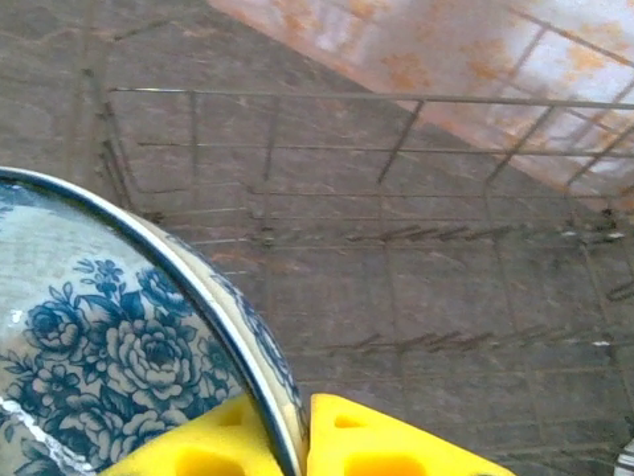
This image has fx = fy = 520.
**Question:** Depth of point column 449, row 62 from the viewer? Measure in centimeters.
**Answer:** ~53.6 cm

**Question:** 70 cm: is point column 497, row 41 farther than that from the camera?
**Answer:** No

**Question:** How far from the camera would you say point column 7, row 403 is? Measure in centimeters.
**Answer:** ~12.9 cm

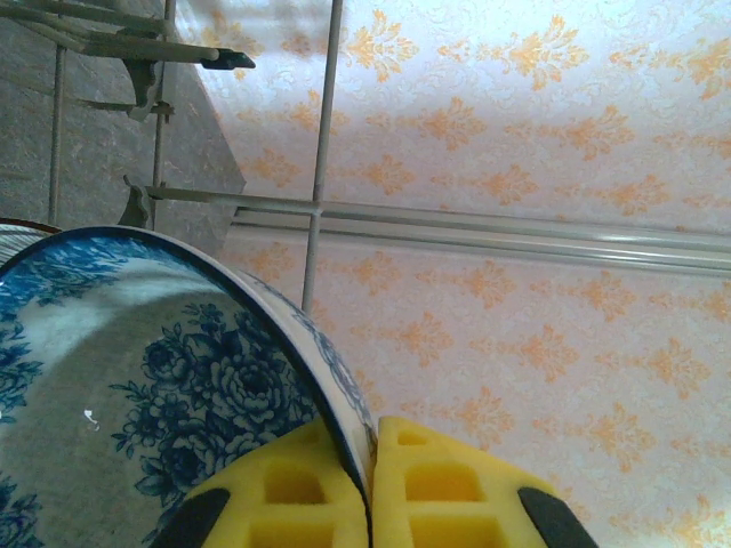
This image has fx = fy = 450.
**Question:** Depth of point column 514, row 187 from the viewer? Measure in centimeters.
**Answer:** ~45.2 cm

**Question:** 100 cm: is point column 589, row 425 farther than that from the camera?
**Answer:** No

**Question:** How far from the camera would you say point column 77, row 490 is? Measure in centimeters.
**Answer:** ~11.9 cm

